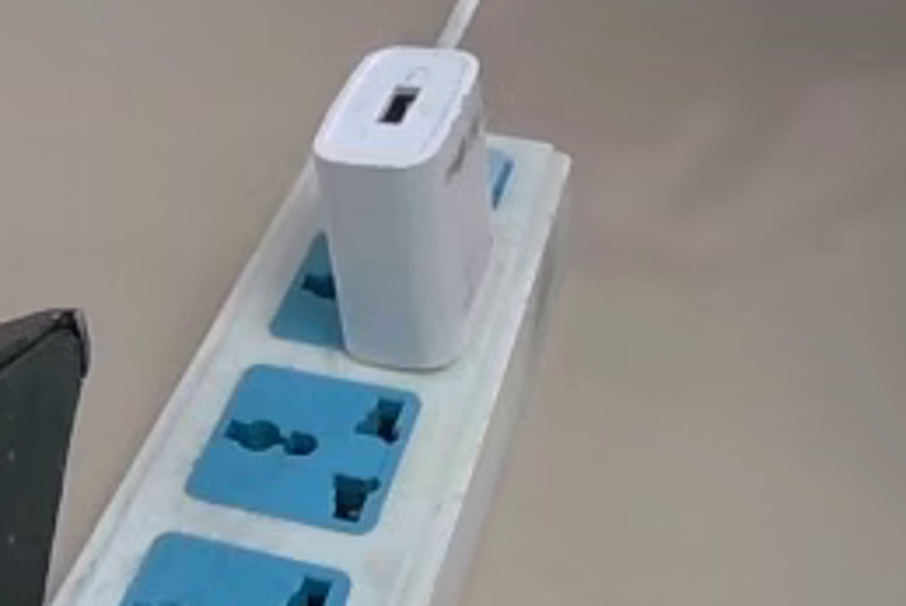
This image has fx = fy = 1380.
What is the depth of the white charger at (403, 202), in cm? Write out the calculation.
Real size: about 5.9 cm
Edges: (396, 46), (411, 368)
Size in the image = sqrt((411 - 396)^2 + (368 - 46)^2) = 322 px
Depth = focal length * real size / size in the image = 1380 * 5.9 / 322 = 25.3 cm
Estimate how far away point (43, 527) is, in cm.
9.3
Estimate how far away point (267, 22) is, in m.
0.405
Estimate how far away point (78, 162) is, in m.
0.353
